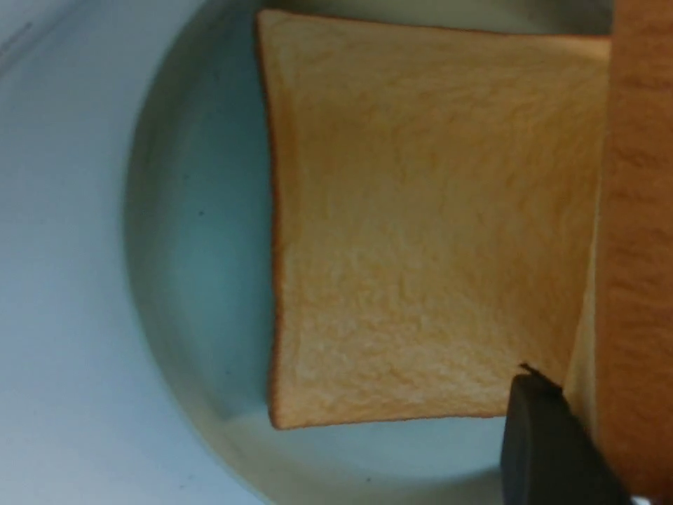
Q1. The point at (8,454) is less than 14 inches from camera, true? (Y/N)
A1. Y.

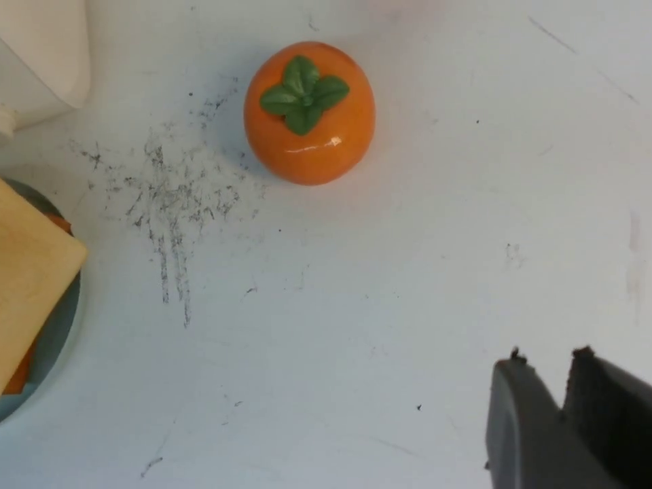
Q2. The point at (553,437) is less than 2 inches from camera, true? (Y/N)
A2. N.

